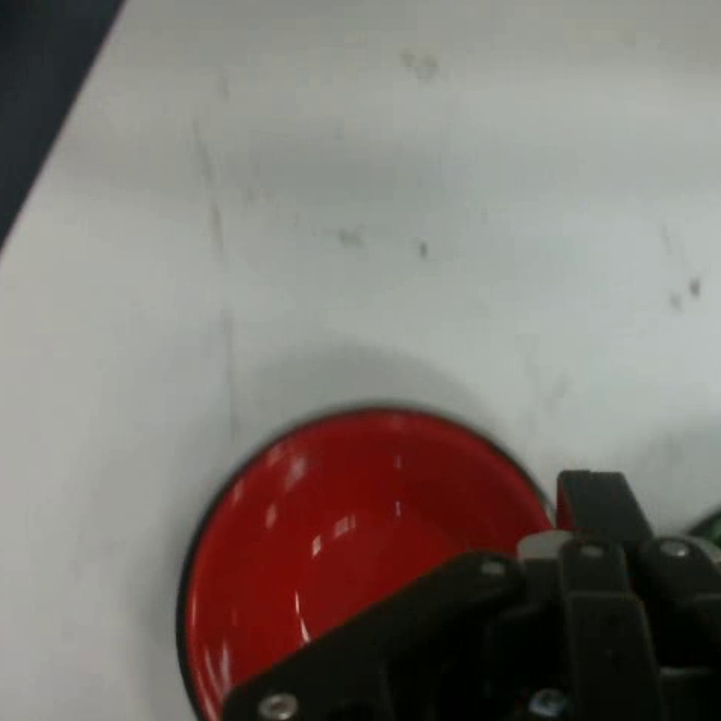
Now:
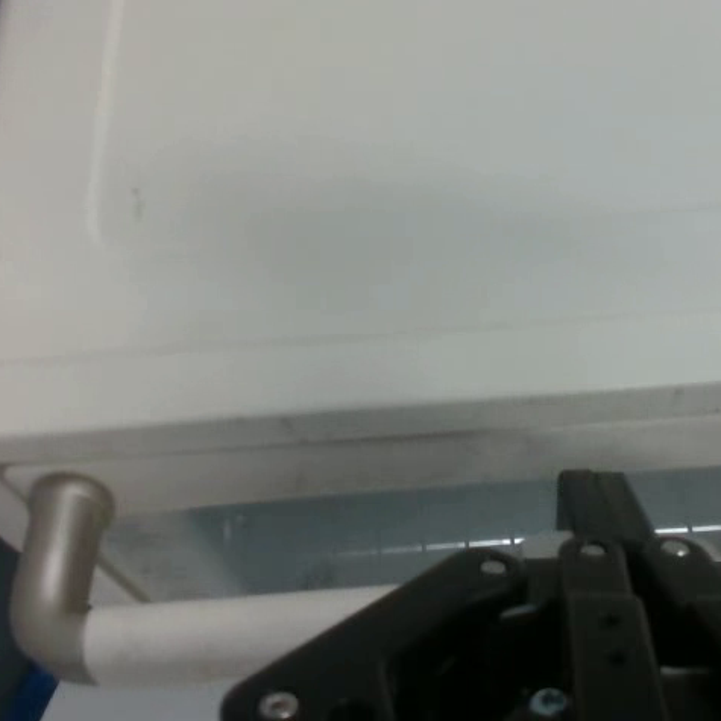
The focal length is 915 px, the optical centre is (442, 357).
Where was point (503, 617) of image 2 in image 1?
moved
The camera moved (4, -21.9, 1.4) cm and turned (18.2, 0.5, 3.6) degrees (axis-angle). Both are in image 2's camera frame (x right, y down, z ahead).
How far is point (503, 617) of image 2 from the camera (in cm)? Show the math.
Same point in image 1: it moved, so can't triangulate
Estimated depth ≈ 13.0 cm
